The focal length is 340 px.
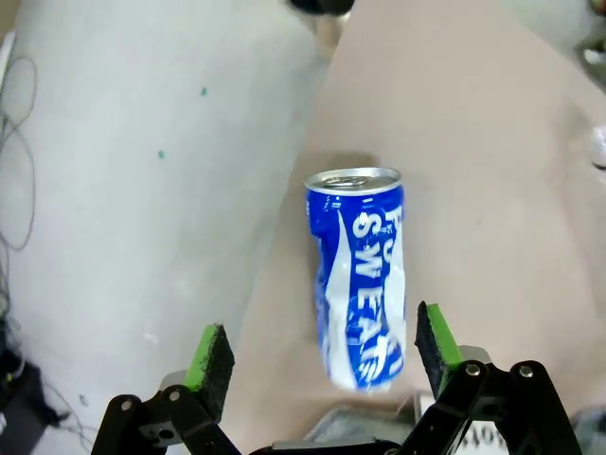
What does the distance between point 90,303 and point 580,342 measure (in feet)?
4.828

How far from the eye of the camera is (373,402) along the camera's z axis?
0.261 meters

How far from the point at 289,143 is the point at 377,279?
906 millimetres

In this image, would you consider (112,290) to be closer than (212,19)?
No

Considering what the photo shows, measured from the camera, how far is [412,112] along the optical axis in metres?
0.193

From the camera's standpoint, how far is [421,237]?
21.8 centimetres

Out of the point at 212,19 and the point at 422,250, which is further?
the point at 212,19

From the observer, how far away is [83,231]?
109.3cm

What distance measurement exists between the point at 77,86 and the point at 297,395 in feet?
4.062

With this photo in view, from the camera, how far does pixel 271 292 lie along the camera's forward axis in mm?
228

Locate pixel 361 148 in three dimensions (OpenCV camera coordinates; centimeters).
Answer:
(3.5, -5.1, 20.0)

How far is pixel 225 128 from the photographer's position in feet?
3.322

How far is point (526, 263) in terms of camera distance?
0.743 ft

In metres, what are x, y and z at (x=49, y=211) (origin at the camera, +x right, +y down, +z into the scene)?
(-0.978, -0.082, 1.070)

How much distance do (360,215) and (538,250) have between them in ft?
0.554

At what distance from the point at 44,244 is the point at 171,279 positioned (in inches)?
23.25

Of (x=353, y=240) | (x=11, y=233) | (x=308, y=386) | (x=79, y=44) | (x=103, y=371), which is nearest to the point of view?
(x=353, y=240)

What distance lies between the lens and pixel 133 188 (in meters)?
1.057

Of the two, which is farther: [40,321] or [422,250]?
[40,321]

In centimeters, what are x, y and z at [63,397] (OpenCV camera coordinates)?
(-124.5, 85.5, 132.8)

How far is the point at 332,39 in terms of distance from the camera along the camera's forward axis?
93.3 cm

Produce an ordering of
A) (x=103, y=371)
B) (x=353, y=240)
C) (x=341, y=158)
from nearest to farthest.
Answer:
(x=353, y=240) → (x=341, y=158) → (x=103, y=371)

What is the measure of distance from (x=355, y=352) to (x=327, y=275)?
0.049 metres
